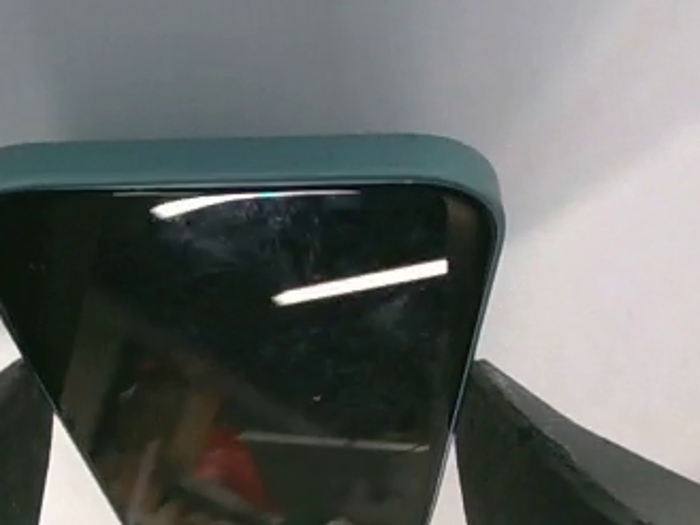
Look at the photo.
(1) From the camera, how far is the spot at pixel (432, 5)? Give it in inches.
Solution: 4.8 inches
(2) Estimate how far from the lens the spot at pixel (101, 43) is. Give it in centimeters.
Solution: 11.3 centimeters
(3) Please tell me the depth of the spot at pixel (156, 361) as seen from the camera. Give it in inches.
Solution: 5.2 inches
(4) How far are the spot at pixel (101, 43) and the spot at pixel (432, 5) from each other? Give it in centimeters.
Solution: 4.8 centimeters
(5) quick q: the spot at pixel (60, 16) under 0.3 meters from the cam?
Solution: yes
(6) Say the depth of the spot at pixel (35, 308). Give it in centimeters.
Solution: 11.9 centimeters
